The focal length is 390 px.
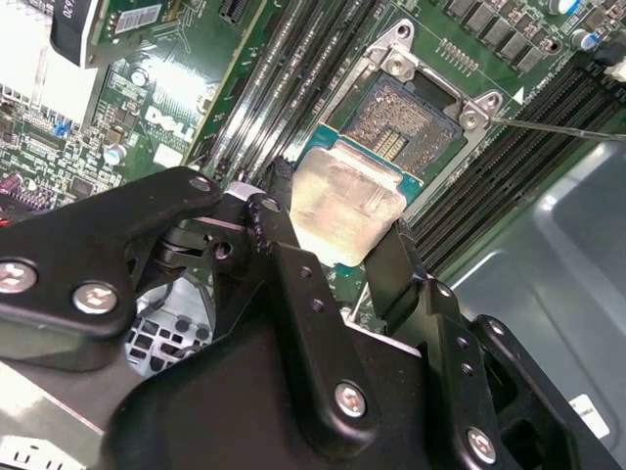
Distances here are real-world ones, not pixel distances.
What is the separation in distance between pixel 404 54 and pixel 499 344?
12.9cm

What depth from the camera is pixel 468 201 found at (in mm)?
215

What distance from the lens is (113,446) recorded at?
0.162 feet

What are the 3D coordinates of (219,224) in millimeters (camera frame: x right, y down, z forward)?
(-24, -2, 103)

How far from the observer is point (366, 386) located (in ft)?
0.216

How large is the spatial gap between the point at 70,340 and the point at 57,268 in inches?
0.51

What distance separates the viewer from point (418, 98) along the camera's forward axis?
0.184m

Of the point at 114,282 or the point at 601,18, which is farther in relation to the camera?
the point at 601,18

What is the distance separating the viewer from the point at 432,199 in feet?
0.715

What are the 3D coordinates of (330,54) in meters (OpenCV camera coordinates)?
(0.009, -0.081, 0.176)

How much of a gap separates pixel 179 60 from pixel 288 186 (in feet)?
0.316

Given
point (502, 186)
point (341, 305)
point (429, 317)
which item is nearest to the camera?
point (429, 317)

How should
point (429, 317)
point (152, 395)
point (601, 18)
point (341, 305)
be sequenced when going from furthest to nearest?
point (341, 305)
point (601, 18)
point (429, 317)
point (152, 395)

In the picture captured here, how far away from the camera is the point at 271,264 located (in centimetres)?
8.7

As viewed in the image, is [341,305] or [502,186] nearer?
[502,186]

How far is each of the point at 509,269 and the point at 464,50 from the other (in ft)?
0.388

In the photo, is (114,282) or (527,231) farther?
(527,231)

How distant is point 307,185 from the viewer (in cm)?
13.9

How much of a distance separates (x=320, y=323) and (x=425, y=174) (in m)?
0.155

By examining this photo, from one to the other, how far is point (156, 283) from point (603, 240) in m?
0.193

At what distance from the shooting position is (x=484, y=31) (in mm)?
169

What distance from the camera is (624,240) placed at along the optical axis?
170mm

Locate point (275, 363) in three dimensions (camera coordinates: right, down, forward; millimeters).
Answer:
(-6, 23, 70)
